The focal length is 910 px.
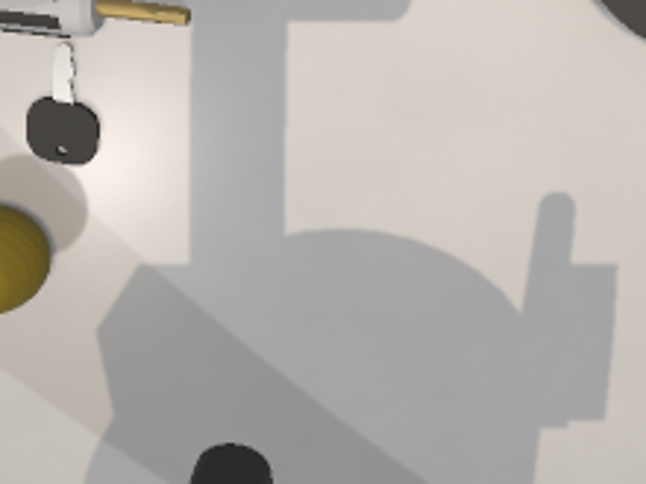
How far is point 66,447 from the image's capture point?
456 mm

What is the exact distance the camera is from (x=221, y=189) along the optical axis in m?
0.37

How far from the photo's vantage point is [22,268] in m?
0.36

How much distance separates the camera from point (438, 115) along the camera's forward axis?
34.3 cm

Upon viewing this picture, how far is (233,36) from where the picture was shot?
0.34 m

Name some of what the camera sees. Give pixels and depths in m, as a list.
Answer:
- screwdriver [54, 1]: 0.316 m
- key [63, 118]: 0.361 m
